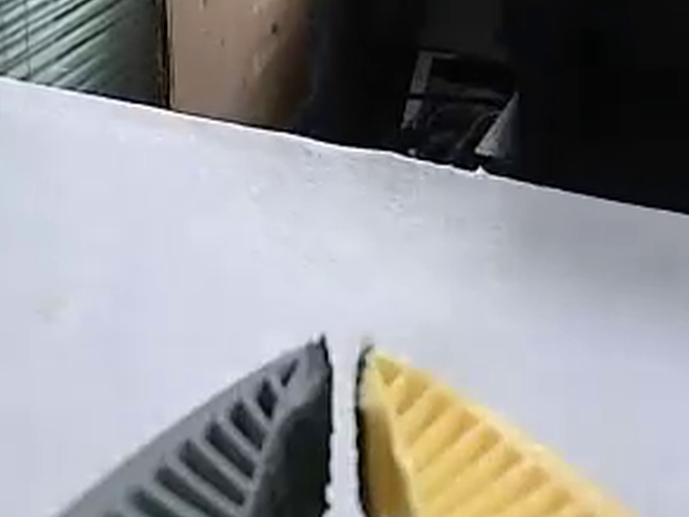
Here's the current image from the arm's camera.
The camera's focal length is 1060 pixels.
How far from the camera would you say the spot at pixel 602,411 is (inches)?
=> 15.2in
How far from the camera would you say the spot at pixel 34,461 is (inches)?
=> 13.9in
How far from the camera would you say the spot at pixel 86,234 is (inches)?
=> 18.1in
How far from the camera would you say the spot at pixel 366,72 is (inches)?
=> 72.6in
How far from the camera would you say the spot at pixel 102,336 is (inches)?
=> 16.0in
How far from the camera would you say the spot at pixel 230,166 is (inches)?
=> 20.3in
